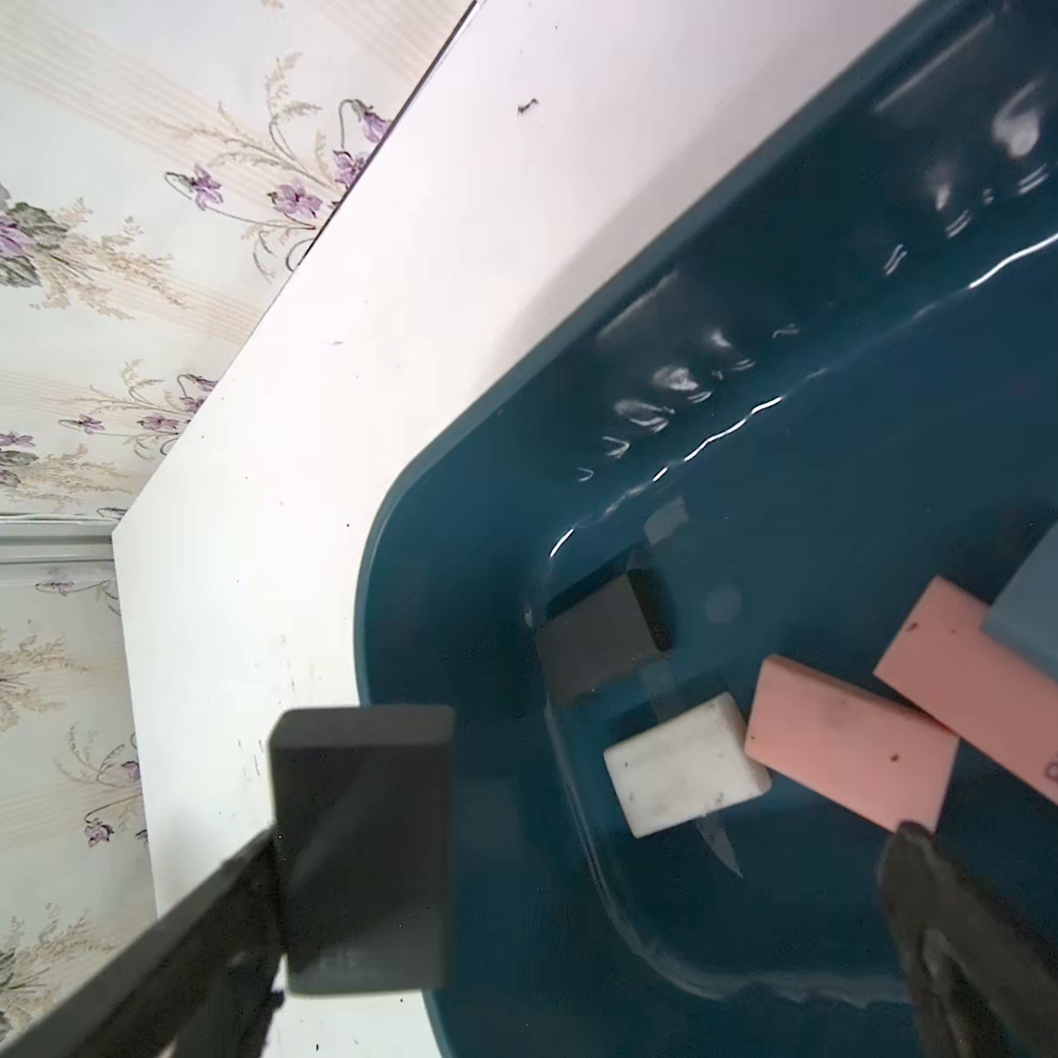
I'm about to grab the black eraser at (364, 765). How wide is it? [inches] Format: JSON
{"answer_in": 1.0}

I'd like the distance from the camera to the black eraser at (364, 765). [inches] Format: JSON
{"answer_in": 3.1}

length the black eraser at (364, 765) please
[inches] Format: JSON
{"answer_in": 1.5}

